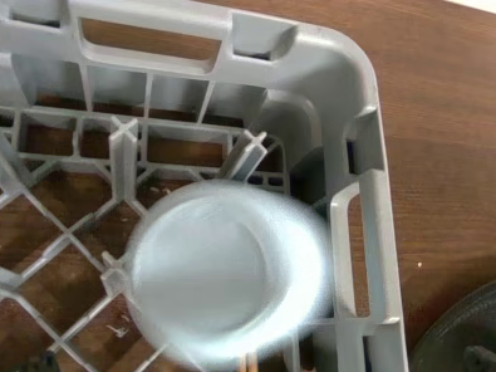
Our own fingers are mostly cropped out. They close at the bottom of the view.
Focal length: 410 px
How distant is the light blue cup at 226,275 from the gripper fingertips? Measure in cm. 5.9 cm.
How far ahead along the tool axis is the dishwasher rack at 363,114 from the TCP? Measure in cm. 12.3 cm.
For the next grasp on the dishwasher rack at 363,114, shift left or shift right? Right.
